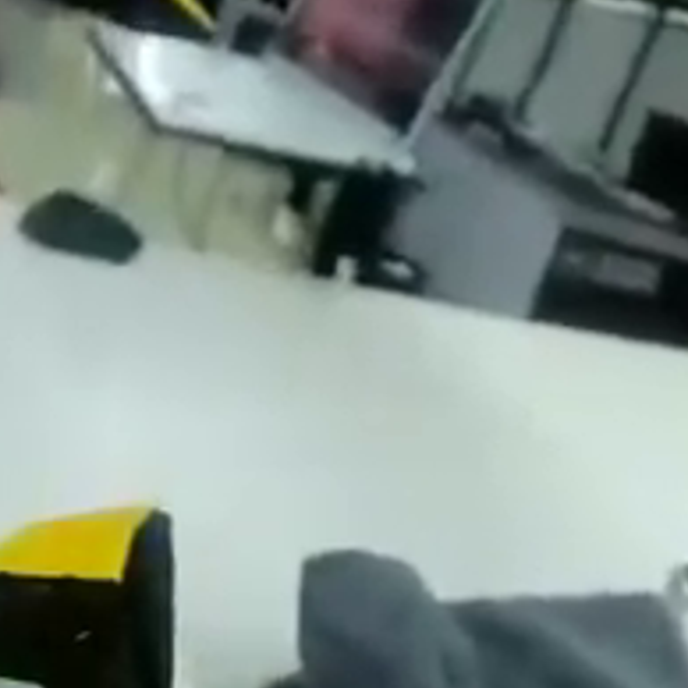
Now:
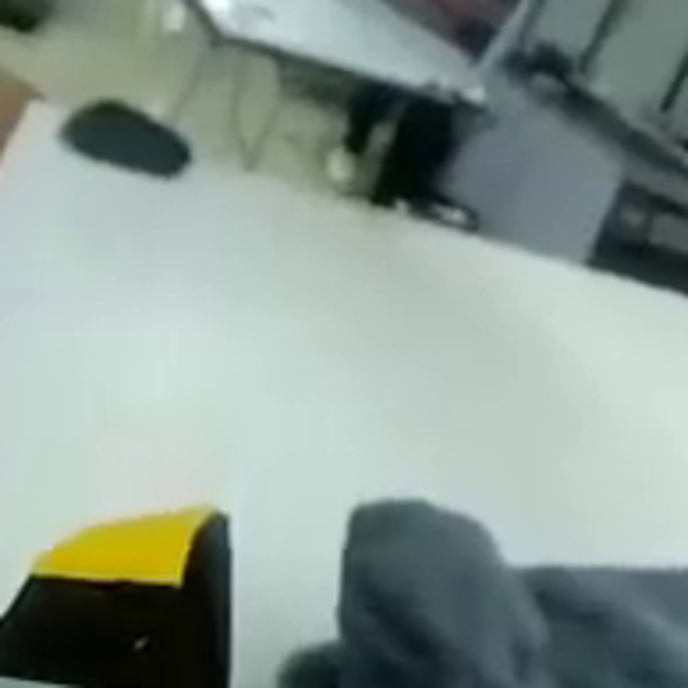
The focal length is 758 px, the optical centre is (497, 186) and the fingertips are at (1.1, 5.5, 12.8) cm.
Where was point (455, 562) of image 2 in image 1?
[391, 598]
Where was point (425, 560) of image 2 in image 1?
[365, 598]
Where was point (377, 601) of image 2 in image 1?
[327, 634]
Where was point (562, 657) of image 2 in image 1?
[490, 674]
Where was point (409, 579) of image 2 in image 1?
[353, 615]
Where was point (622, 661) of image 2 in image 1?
[545, 675]
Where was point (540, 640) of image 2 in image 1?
[469, 660]
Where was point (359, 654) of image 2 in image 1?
[315, 678]
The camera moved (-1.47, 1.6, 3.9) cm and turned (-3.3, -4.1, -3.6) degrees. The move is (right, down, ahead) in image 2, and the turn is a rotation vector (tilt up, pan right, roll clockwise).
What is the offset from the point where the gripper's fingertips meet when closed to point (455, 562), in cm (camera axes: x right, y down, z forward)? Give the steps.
In image 1: (391, 598)
Lens distortion: too large to triangulate
Depth ≈ 18.5 cm
Right of the camera ≈ -1.1 cm
Down from the camera ≈ 10.1 cm
Offset = (right, down, depth) - fingertips = (-1.1, 10.1, 18.5) - (1.1, 5.5, 12.8) = (-2.2, 4.6, 5.7) cm
If I closed now, would that point be between the fingertips? no
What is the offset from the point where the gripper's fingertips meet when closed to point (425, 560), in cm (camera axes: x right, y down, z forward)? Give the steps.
In image 1: (365, 598)
Lens distortion: too large to triangulate
Depth ≈ 18.2 cm
Right of the camera ≈ -1.9 cm
Down from the camera ≈ 9.9 cm
Offset = (right, down, depth) - fingertips = (-1.9, 9.9, 18.2) - (1.1, 5.5, 12.8) = (-3.0, 4.4, 5.4) cm
If I closed now, would that point be between the fingertips? no
